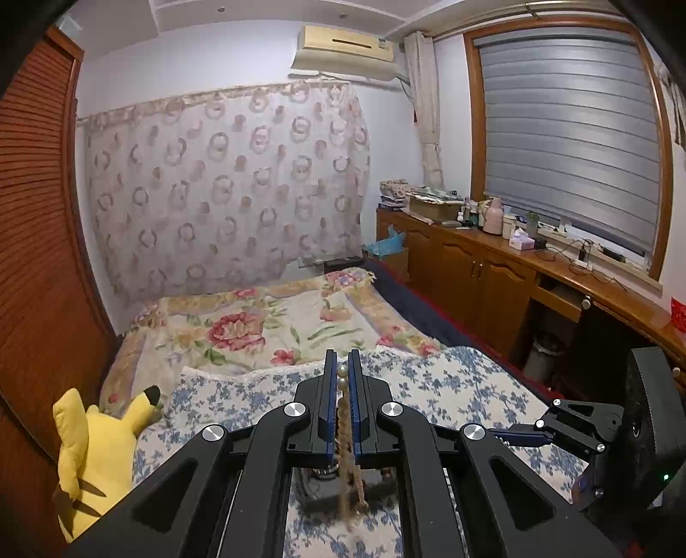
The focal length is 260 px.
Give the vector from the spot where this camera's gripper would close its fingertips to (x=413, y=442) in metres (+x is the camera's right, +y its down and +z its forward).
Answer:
(0.020, 0.008, -0.067)

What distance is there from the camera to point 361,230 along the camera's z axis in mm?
2282

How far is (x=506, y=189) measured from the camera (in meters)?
1.535

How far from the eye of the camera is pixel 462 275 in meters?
1.556

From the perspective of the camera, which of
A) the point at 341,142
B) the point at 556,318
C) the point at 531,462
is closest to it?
the point at 531,462

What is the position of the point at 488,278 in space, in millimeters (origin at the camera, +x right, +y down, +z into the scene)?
(850, -77, 1366)

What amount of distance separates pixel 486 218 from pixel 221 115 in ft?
6.528

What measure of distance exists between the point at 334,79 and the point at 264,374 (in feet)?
7.131

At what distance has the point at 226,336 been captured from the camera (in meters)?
1.023

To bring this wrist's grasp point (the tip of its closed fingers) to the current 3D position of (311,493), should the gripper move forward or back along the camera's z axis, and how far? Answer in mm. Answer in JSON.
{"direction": "forward", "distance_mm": 130}

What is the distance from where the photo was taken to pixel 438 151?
6.136 feet

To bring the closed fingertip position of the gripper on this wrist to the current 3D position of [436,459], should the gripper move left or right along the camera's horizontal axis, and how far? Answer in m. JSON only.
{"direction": "right", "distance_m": 0.025}

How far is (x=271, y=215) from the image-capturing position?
1929mm

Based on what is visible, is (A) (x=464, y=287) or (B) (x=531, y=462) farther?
(A) (x=464, y=287)

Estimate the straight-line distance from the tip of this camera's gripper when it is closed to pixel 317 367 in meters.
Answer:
0.755

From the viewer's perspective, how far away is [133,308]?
167.2 cm

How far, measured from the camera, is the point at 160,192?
1471mm

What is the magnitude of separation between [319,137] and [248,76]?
78.3 centimetres

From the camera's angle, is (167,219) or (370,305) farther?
(167,219)

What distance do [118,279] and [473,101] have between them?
3.078 m

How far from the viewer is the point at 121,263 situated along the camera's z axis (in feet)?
4.928

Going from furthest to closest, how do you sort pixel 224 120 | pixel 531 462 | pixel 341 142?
pixel 341 142, pixel 224 120, pixel 531 462

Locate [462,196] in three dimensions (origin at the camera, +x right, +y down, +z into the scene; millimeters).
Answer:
(960, -762, 1864)

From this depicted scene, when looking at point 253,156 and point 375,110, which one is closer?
point 253,156

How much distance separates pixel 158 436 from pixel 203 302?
1.027 metres

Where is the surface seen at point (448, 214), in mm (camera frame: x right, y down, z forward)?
(748, -544, 1702)

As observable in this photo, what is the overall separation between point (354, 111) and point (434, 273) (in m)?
1.465
